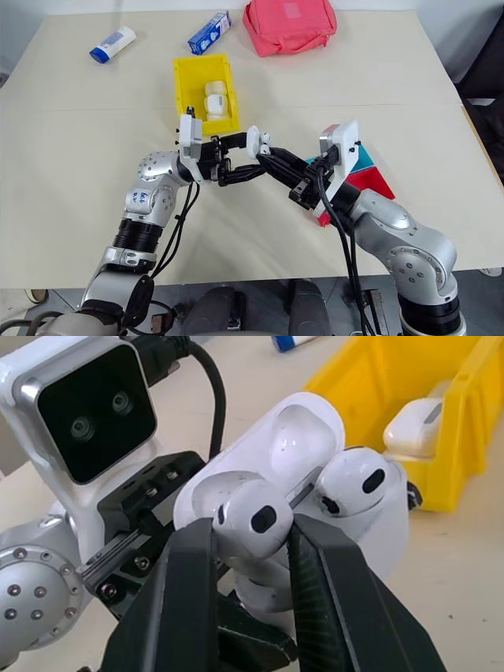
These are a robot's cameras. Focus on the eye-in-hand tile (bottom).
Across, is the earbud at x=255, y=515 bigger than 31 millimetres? no
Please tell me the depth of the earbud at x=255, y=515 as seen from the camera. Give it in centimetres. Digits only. 9.8
